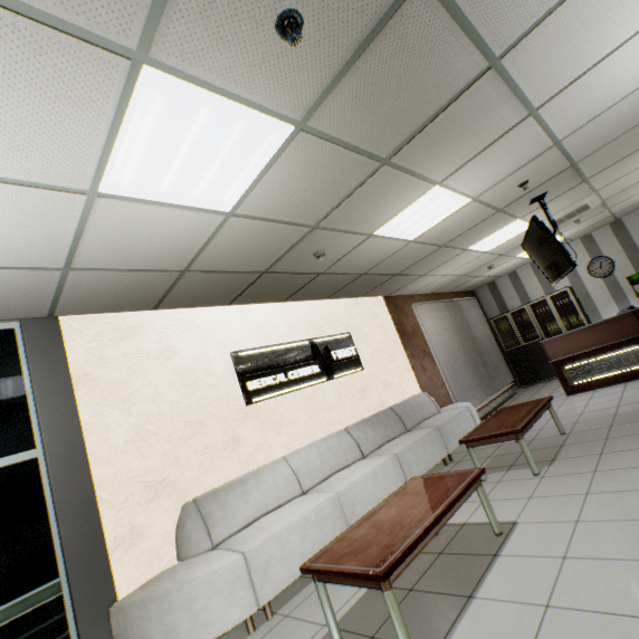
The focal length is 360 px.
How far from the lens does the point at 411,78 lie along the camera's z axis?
7.69 feet

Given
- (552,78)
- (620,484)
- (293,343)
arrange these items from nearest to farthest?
(552,78) < (620,484) < (293,343)

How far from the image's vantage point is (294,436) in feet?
16.3

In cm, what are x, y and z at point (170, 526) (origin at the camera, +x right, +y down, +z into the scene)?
(-149, 209, 361)

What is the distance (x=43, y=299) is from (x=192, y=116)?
7.91 ft

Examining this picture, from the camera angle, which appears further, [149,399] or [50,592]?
[149,399]

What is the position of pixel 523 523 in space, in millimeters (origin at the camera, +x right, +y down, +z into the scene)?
(1767, 1766, 3001)

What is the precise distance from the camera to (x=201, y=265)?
148 inches

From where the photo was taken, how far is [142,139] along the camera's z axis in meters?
2.11

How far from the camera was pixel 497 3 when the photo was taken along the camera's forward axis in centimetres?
204

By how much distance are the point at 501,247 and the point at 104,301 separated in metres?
7.13

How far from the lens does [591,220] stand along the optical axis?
26.0ft

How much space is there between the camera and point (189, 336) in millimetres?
4582

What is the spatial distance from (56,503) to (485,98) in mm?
4878

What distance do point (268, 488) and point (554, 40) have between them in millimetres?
4776

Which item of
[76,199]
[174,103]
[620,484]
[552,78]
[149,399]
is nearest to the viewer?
[174,103]

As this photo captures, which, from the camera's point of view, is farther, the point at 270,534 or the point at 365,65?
the point at 270,534

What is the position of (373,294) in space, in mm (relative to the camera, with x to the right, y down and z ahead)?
(1134, -512, 7380)

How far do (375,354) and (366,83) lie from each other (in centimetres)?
516

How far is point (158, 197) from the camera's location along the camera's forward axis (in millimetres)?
2599

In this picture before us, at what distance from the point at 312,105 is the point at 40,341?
3.33 meters

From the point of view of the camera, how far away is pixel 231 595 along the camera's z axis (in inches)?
115

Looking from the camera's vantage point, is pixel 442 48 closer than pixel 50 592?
Yes
